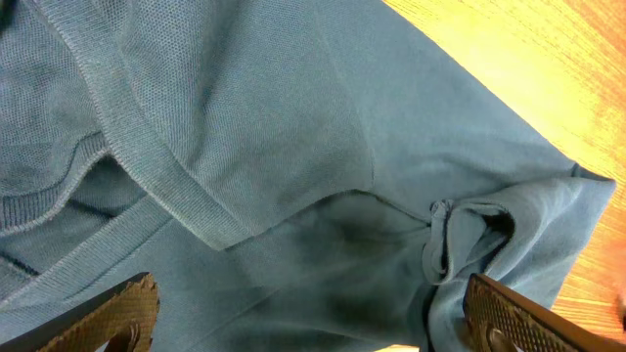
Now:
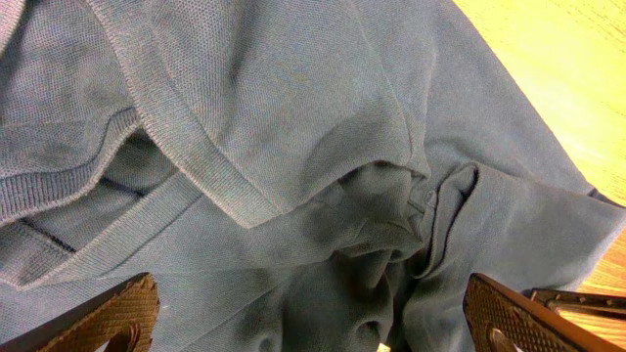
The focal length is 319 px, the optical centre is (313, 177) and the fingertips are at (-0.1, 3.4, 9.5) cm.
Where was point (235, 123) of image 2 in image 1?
[205, 148]
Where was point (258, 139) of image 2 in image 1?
[229, 163]
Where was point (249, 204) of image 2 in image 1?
[220, 227]
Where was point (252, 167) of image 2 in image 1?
[223, 190]
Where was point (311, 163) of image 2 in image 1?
[283, 187]
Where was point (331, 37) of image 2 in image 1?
[300, 67]
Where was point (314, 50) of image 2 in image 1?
[285, 78]
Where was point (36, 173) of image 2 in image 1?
out of view
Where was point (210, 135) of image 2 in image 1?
[180, 160]
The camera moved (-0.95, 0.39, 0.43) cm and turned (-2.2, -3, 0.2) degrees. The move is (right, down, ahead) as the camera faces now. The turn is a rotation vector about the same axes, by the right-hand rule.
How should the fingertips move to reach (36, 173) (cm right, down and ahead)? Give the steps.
Match in image 1: out of view, so can't triangulate
Estimated depth ≈ 14.0 cm
Right of the camera ≈ -12.4 cm
Down from the camera ≈ -0.2 cm
Offset = (right, down, depth) − fingertips = (-12.4, -0.2, 14.0) − (-0.1, 3.4, 9.5) = (-12.3, -3.6, 4.5) cm
Between the fingers? no
